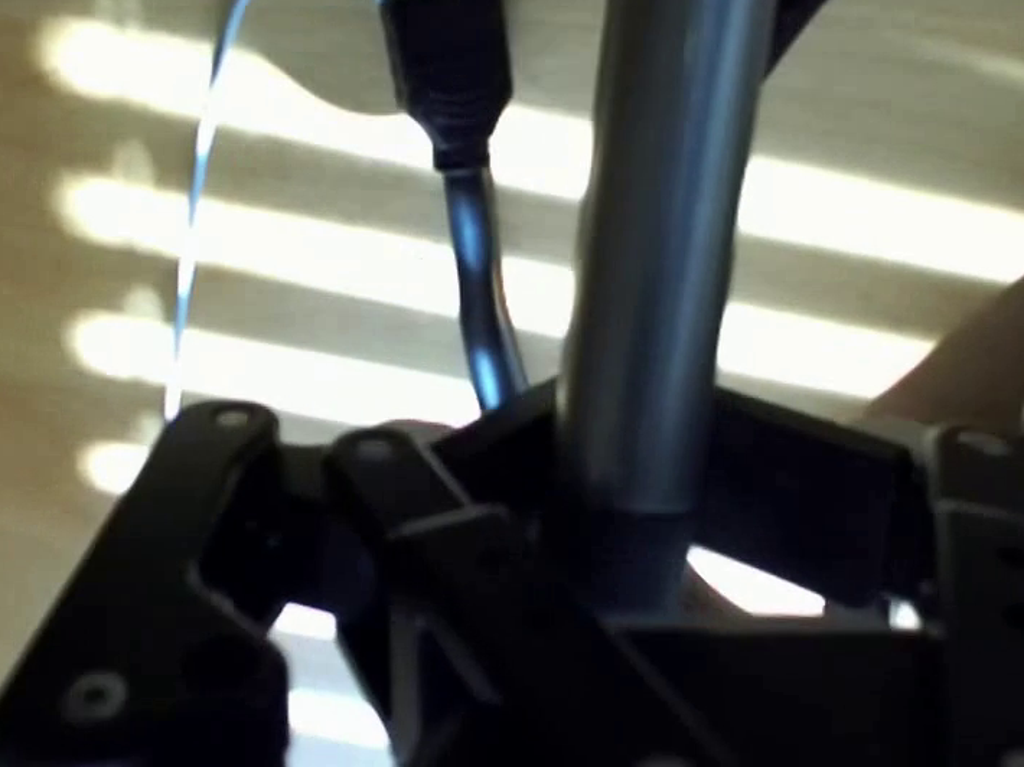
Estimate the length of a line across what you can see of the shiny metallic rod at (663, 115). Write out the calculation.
Physical size ≈ 1.7 cm
Endpoints: (597, 106), (752, 128)
Size in the image = √((752 − 597)² + (128 − 106)²) = 157 px
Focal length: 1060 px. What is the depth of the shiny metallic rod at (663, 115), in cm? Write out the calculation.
Depth = focal length × physical size / size in the image = 1060 × 1.7 / 157 = 11.5 cm
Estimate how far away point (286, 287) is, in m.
0.207
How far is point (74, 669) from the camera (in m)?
0.089
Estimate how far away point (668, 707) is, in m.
0.076
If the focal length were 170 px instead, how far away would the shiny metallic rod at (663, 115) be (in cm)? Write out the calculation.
Depth = focal length × physical size / size in the image = 170 × 1.7 / 157 = 1.8 cm
